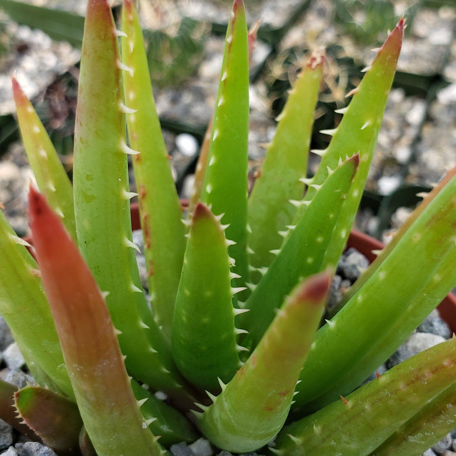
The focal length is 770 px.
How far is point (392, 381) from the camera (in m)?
0.14
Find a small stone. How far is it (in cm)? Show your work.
Pixel: (413, 347)
Opposite edges: (386, 363), (440, 336)
Size in pixels = sqrt((440 - 386)^2 + (363 - 336)^2) = 60 px
Physical size: about 1.5 cm
Distance from the camera = focal length * physical size / size in pixels = 770 * 1.5 / 60 = 19.2 cm
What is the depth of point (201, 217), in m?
0.13
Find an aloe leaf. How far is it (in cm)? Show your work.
Pixel: (358, 136)
Opposite edges: (326, 260), (402, 18)
Size in pixels = sqrt((402 - 326)^2 + (260 - 18)^2) = 254 px
Physical size: about 5.3 cm
Distance from the camera = focal length * physical size / size in pixels = 770 * 5.3 / 254 = 16.1 cm
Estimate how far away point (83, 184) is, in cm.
13.9
